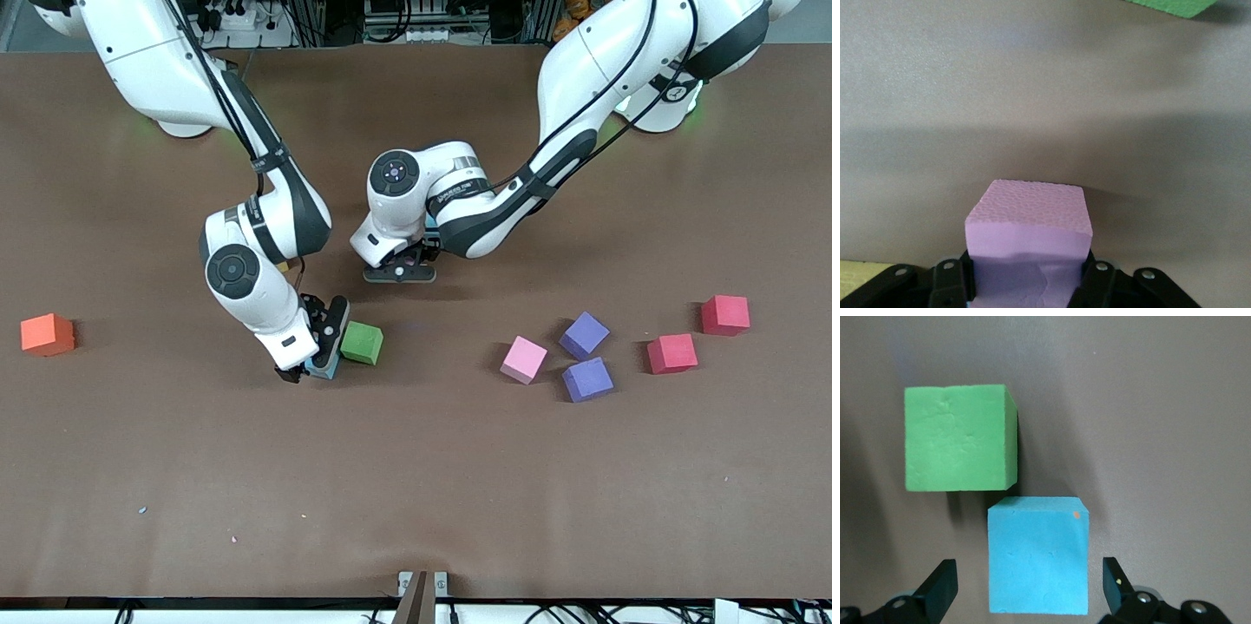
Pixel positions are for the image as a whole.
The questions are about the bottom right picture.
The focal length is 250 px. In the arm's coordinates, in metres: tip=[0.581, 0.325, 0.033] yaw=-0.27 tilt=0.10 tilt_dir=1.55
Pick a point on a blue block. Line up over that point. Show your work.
Blue block: at (1038, 554)
Where the gripper would land: (1030, 561)
Error right in the image ≈ 0.006 m
Error up in the image ≈ 0.012 m
Image right, in the arm's axes = (cos(yaw), sin(yaw)) = (cos(-0.27), sin(-0.27)) = (0.964, -0.267)
Image up, in the arm's axes = (-sin(yaw), cos(yaw)) = (0.267, 0.964)
Move = error right × image right + error up × image up = 0.006 × (0.964, -0.267) + 0.012 × (0.267, 0.964) = (0.009, 0.010) m
Goal = tip + move = (0.581, 0.325) + (0.009, 0.010) = (0.590, 0.335) m
Distance to move = √(0.009² + 0.010²) = 0.013 m
Already lined up (within 0.02 m)? 0.013 < 0.02, so yes
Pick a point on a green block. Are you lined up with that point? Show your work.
Green block: at (960, 437)
Where the gripper would land: (1030, 561)
Error right in the image ≈ -0.038 m
Error up in the image ≈ 0.080 m
Image right, in the arm's axes = (cos(yaw), sin(yaw)) = (cos(-0.27), sin(-0.27)) = (0.964, -0.267)
Image up, in the arm's axes = (-sin(yaw), cos(yaw)) = (0.267, 0.964)
Move = error right × image right + error up × image up = -0.038 × (0.964, -0.267) + 0.080 × (0.267, 0.964) = (-0.015, 0.087) m
Goal = tip + move = (0.581, 0.325) + (-0.015, 0.087) = (0.566, 0.412) m
Distance to move = √((-0.015)² + 0.087²) = 0.088 m
Lined up (within 0.02 m)? 0.088 ≥ 0.02, so no
